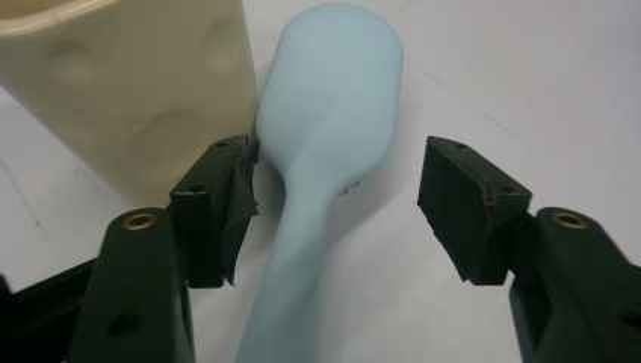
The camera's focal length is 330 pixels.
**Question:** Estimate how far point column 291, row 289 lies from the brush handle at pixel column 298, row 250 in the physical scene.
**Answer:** Around 16mm.

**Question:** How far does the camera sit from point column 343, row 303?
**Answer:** Around 155mm.

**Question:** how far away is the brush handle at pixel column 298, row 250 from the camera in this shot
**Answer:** Around 136mm.

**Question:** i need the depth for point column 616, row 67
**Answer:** Around 247mm.

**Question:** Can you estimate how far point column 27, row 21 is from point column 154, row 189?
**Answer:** Around 80mm.

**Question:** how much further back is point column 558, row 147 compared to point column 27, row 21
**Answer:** Around 127mm.

